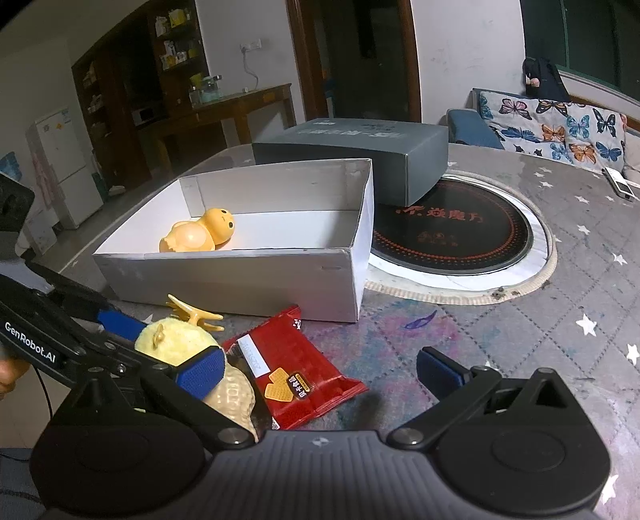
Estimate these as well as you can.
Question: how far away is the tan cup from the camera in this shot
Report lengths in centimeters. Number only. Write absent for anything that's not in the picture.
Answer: absent

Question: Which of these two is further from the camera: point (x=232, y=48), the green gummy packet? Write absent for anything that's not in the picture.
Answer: absent

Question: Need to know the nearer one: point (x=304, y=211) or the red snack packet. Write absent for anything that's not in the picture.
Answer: red snack packet

